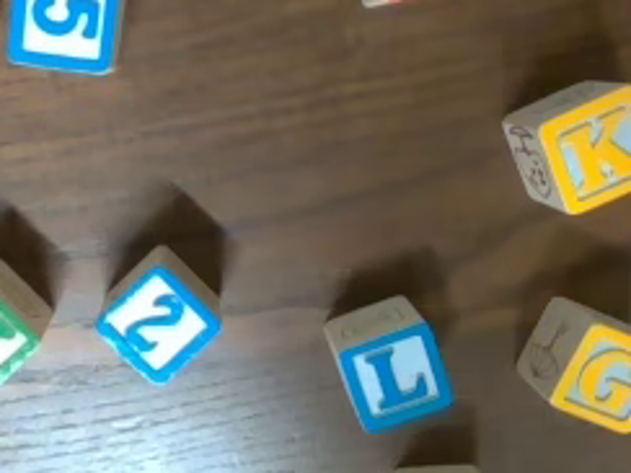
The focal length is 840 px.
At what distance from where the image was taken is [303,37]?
0.910 ft

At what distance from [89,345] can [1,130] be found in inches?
3.17

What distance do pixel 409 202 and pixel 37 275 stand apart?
5.10 inches

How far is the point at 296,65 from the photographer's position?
0.915ft

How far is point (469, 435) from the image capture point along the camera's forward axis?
0.316m

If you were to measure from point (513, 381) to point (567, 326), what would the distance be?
0.034m

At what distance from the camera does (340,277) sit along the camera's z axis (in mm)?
296

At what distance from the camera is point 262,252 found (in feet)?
0.952

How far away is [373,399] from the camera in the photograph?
274 mm

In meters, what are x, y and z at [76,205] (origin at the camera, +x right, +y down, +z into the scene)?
(-0.081, -0.011, 0.277)

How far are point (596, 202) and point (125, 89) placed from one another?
15.0cm

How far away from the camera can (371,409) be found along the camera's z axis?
0.900 feet

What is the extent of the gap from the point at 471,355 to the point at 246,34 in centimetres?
13.6

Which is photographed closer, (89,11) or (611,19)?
(89,11)

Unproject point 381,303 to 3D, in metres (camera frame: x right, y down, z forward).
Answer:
(0.021, 0.023, 0.296)

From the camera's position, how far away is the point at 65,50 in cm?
23.8

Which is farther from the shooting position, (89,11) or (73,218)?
(73,218)

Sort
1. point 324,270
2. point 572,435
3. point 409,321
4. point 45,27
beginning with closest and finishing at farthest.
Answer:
point 45,27 < point 409,321 < point 324,270 < point 572,435

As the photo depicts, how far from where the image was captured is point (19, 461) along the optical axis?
293mm

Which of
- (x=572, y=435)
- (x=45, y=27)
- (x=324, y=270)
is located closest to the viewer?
(x=45, y=27)

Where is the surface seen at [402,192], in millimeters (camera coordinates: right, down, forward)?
(27, -14, 293)

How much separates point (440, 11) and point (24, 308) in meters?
0.165

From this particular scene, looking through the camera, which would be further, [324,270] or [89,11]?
[324,270]
